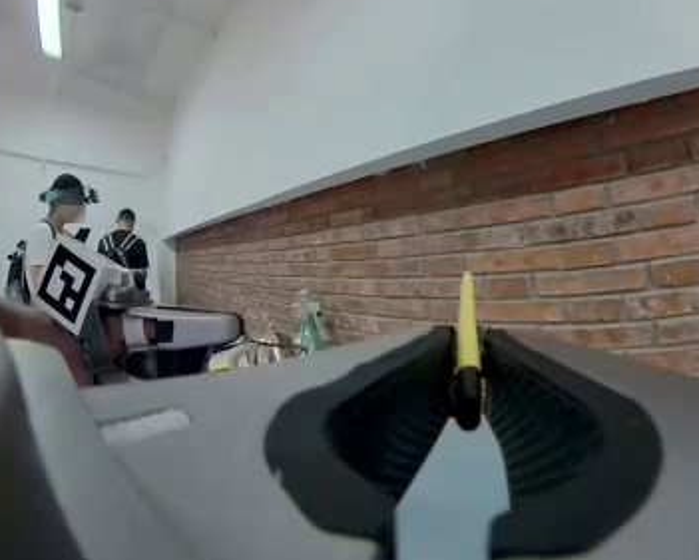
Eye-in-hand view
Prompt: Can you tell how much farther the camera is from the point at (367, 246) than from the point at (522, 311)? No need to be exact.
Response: About 0.36 meters

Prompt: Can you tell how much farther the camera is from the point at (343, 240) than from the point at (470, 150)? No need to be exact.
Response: About 0.41 meters

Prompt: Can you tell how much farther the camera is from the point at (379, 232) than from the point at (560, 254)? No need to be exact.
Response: About 0.40 meters

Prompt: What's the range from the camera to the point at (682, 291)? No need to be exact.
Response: About 0.33 meters

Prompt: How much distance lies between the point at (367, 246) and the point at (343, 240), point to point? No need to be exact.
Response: About 0.12 meters

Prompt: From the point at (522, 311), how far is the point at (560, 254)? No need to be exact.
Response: About 0.15 meters

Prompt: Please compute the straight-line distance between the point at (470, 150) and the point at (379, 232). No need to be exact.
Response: About 0.37 meters

